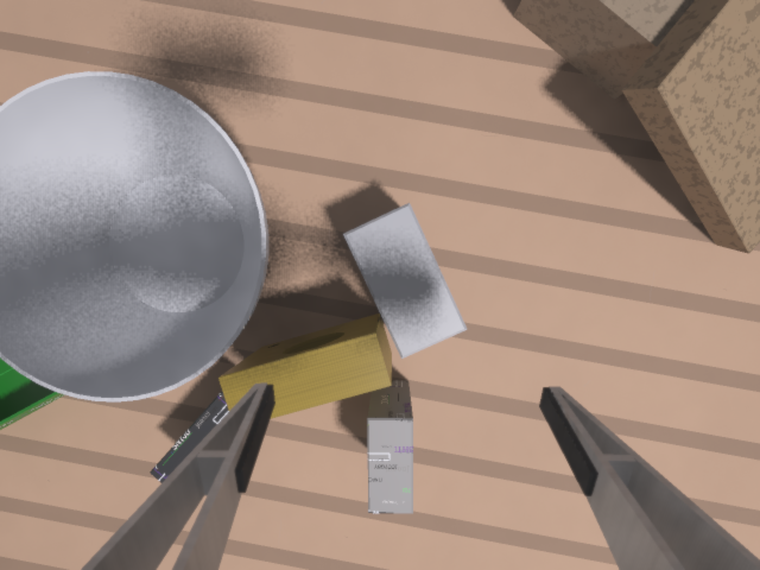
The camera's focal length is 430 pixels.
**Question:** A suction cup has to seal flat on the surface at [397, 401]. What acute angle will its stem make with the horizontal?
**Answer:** 0°

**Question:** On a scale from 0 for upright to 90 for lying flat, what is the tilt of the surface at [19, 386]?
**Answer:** 90°

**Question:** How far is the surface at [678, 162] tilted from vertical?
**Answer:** 0°

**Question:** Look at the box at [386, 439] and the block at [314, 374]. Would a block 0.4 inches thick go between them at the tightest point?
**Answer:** yes

